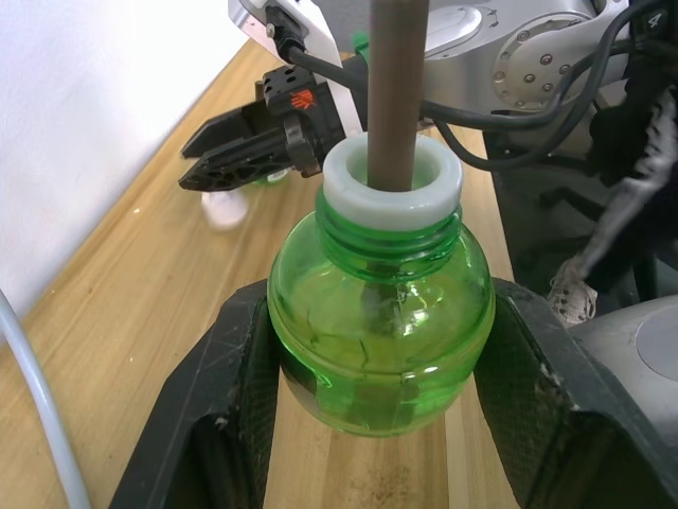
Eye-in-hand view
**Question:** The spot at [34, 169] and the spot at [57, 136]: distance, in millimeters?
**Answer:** 25 mm.

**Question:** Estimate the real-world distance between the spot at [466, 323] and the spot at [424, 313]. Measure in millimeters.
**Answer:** 9 mm.

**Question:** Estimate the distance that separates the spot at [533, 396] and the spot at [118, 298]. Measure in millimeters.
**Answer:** 235 mm.

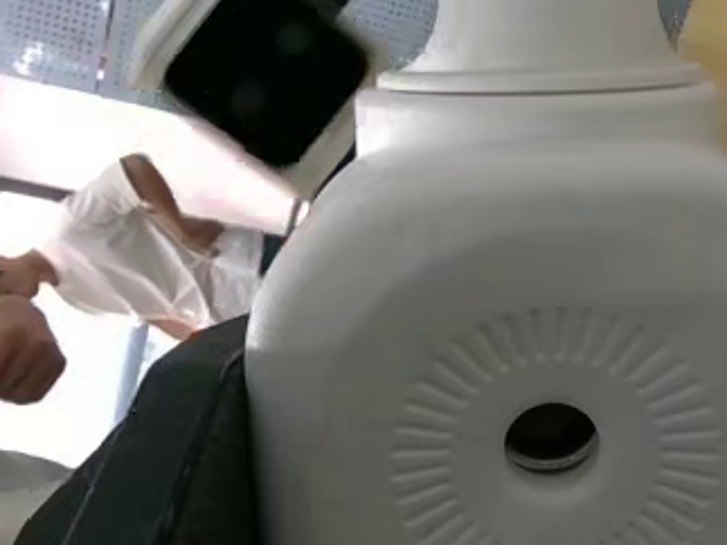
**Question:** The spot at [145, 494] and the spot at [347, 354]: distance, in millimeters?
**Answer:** 19 mm.

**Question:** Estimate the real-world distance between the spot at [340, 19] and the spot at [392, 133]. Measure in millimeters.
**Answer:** 149 mm.

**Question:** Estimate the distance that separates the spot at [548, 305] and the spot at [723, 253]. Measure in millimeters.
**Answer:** 15 mm.

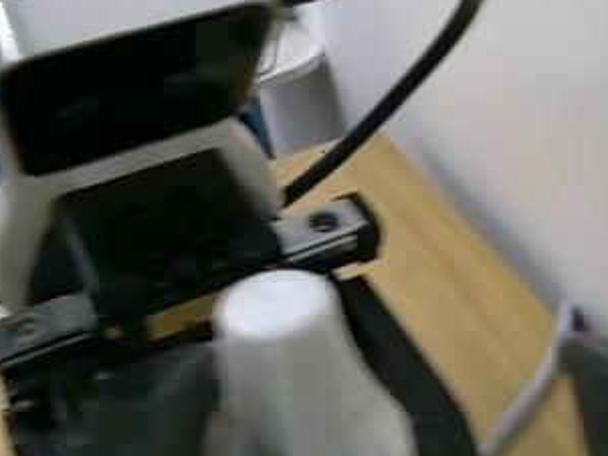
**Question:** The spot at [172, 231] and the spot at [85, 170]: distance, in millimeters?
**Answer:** 19 mm.

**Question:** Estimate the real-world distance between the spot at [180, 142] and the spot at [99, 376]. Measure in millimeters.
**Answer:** 45 mm.

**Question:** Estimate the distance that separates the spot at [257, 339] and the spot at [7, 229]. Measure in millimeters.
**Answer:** 81 mm.

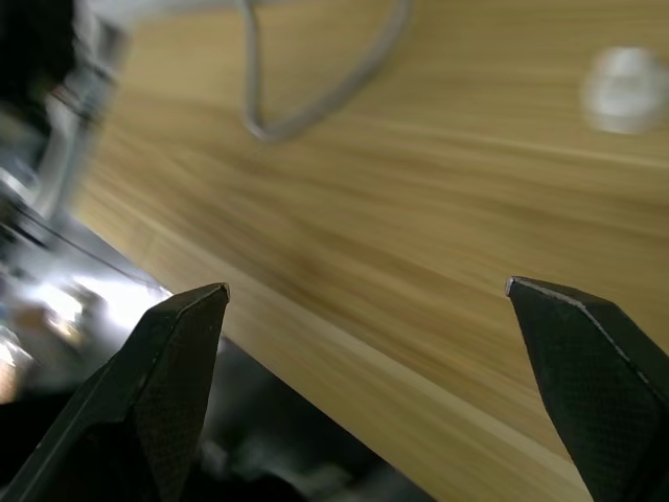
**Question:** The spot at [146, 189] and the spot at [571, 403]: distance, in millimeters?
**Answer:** 446 mm.

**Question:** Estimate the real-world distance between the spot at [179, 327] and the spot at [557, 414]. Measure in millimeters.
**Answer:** 76 mm.

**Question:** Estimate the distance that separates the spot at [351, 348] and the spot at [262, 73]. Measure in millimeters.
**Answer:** 253 mm.

